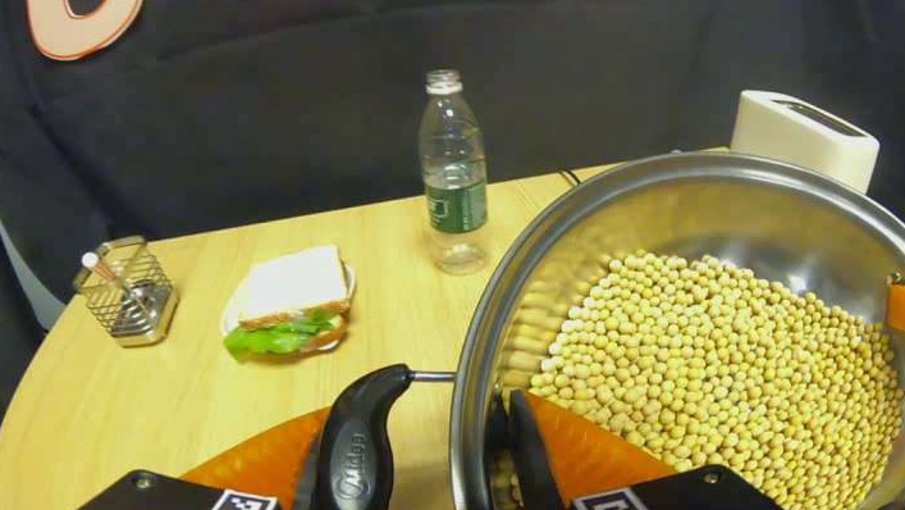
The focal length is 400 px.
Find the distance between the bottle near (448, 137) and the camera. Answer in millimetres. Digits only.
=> 320
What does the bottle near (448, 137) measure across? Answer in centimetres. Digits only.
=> 5.3
